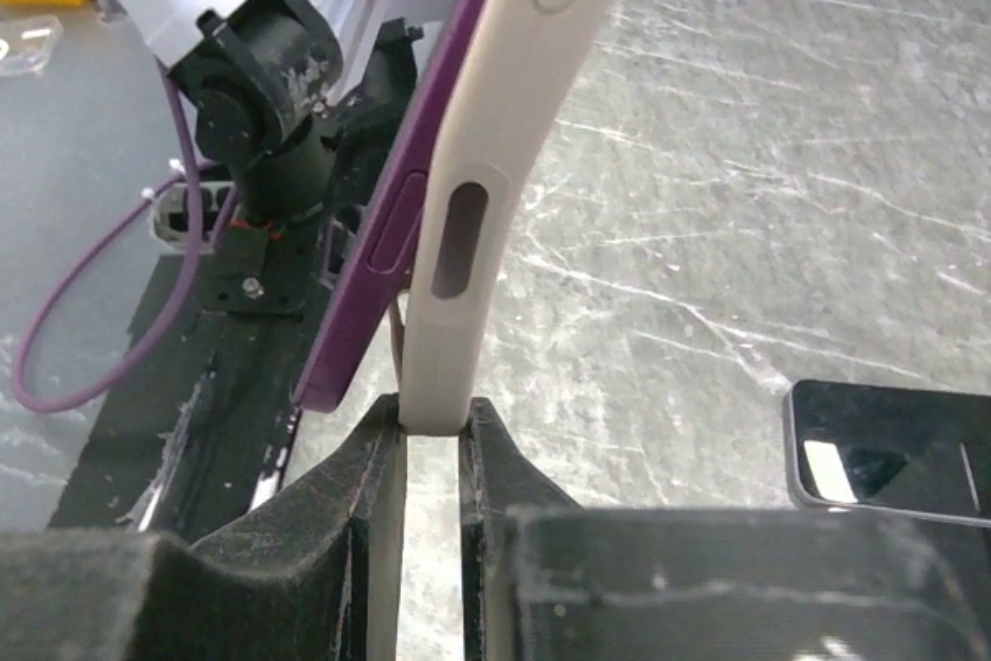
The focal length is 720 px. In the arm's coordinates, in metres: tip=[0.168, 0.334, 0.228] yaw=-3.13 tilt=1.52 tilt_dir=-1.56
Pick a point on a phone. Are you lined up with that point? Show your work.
Phone: pixel (947, 457)
Going straight down, the gripper lands at: (494, 657)
Error right in the picture ≈ 0.224 m
Error up in the picture ≈ 0.084 m
Picture right, in the arm's axes = (cos(yaw), sin(yaw)) = (cos(-3.13), sin(-3.13)) = (-1.000, -0.012)
Picture up, in the arm's axes = (-sin(yaw), cos(yaw)) = (0.012, -1.000)
Move = error right × picture right + error up × picture up = 0.224 × (-1.000, -0.012) + 0.084 × (0.012, -1.000) = (-0.223, -0.087) m
New position = tip + move = (0.168, 0.334) + (-0.223, -0.087) = (-0.055, 0.247) m
Distance to move = √((-0.223)² + (-0.087)²) = 0.239 m
Lined up (within 0.02 m)? 0.239 ≥ 0.02, so no
